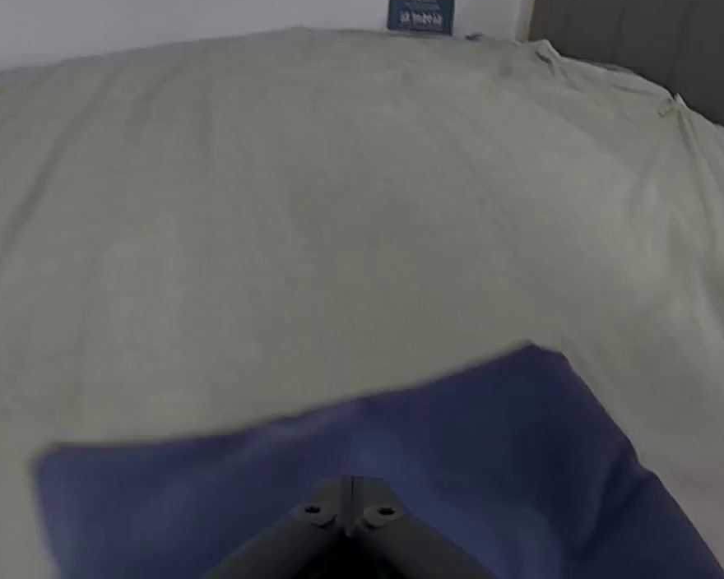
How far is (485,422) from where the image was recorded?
0.208m

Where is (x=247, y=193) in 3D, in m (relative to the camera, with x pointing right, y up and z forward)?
(-0.088, 0.074, 0.346)

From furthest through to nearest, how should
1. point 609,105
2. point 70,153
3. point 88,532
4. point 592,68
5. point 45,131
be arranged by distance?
point 592,68, point 609,105, point 45,131, point 70,153, point 88,532

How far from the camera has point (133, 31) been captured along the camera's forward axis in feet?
2.795

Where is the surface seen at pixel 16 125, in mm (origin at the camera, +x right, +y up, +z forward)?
(-414, 196, 437)

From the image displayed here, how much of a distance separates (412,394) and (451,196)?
0.202m

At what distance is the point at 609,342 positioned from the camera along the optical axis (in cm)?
26.3

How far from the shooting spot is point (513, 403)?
0.215 metres

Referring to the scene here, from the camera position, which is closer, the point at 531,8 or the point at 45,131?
the point at 45,131

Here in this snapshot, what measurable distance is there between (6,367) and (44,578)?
4.63 inches

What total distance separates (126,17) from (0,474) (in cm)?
102.1

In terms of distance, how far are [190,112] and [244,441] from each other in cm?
41.3

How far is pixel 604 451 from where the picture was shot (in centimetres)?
19.2

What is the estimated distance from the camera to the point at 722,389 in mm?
237

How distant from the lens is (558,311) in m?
0.279

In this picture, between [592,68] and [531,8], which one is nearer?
[592,68]

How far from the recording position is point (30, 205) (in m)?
0.308

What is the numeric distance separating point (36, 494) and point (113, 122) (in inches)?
16.47

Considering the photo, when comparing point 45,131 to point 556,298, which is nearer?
point 556,298

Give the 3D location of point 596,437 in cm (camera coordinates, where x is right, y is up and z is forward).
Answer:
(11.1, -7.0, 19.7)

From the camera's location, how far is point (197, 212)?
1.048 feet

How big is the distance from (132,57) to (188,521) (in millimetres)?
838

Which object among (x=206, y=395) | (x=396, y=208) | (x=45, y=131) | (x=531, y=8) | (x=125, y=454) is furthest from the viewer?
(x=531, y=8)
